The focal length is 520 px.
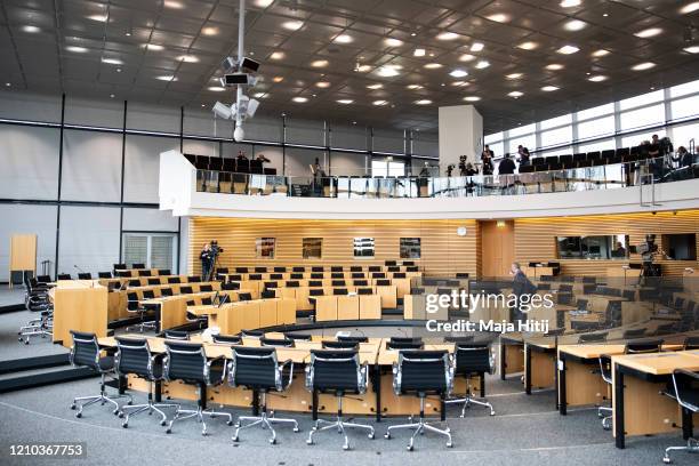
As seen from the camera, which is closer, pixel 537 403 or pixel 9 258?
pixel 537 403

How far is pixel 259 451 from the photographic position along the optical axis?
5.13 m

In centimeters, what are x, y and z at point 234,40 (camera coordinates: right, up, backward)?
(-318, 534, -1439)

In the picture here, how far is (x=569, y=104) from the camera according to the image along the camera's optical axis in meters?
20.6

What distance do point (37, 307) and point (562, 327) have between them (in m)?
10.6

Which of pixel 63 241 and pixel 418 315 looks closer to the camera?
pixel 418 315

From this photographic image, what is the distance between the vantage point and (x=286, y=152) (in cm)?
2388

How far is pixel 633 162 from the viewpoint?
14.9 meters

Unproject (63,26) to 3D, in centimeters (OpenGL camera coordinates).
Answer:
(-736, 531, -1335)

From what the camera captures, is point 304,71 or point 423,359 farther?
point 304,71

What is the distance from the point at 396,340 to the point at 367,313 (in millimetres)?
7357

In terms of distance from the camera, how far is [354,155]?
83.2 feet

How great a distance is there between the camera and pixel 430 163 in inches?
1043

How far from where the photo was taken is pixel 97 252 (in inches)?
784

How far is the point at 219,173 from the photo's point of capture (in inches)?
673

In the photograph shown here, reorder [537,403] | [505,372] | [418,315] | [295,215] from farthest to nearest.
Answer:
[295,215], [418,315], [505,372], [537,403]

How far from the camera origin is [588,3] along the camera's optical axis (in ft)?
39.4

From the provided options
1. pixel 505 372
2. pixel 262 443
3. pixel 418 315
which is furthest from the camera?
pixel 418 315

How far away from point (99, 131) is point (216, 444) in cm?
1812

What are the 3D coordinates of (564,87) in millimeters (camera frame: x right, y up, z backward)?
(7613, 5149, -18344)

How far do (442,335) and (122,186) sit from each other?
597 inches

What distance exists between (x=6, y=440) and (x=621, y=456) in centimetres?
609

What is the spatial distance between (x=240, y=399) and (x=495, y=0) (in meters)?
10.3
